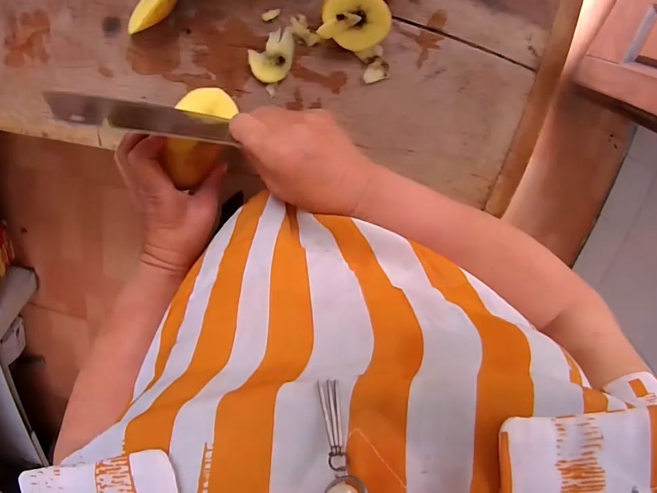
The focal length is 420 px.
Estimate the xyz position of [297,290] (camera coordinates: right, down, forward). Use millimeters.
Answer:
(-17, 24, 233)

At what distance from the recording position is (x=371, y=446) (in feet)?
0.458

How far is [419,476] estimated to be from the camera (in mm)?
131

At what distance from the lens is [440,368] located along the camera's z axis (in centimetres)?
15.4

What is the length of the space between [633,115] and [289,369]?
1.075 meters

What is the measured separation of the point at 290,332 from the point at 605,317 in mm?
231

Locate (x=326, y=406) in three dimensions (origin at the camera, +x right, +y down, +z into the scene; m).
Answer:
(0.000, 0.059, 0.147)

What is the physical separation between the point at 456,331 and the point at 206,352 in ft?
0.394

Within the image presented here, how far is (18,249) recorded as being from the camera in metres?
1.205

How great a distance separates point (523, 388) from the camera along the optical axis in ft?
0.451

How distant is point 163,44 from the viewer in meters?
0.346

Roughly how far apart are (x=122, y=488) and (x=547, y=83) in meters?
0.499

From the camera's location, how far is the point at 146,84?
1.193ft

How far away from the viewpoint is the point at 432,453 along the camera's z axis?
135mm

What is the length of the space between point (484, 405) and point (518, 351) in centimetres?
4.0

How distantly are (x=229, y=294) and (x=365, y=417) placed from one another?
0.123 meters

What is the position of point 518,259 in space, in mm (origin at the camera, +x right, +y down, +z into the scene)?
(138, 11, 284)

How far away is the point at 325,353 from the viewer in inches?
7.17
